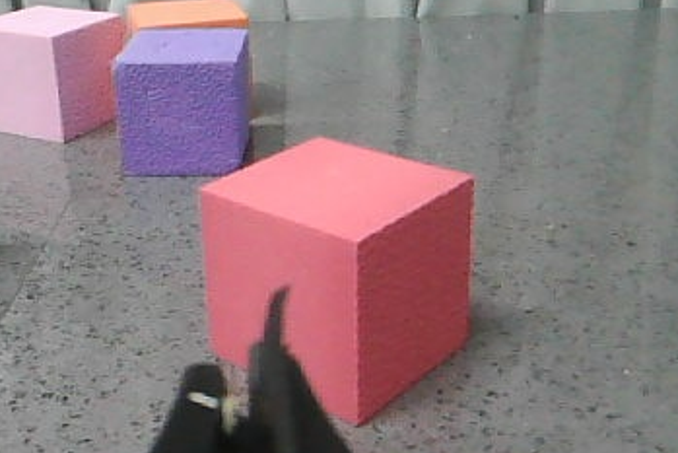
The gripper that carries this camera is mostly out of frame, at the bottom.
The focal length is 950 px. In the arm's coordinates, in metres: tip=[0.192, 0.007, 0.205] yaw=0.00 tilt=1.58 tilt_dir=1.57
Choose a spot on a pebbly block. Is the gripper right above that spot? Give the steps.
Pebbly block: pixel (41, 59)
Where the gripper would land: below the image
Error right in the image ≈ -0.107 m
Error up in the image ≈ 0.395 m
Image right, in the arm's axes = (cos(yaw), sin(yaw)) = (cos(0.00), sin(0.00)) = (1.000, 0.000)
Image up, in the arm's axes = (-sin(yaw), cos(yaw)) = (0.000, 1.000)
Move = error right × image right + error up × image up = -0.107 × (1.000, 0.000) + 0.395 × (0.000, 1.000) = (-0.107, 0.395) m
New position = tip + move = (0.192, 0.007) + (-0.107, 0.395) = (0.085, 0.402) m
Distance to move = √((-0.107)² + 0.395²) = 0.409 m
Lined up (within 0.02 m)? 0.409 ≥ 0.02, so no
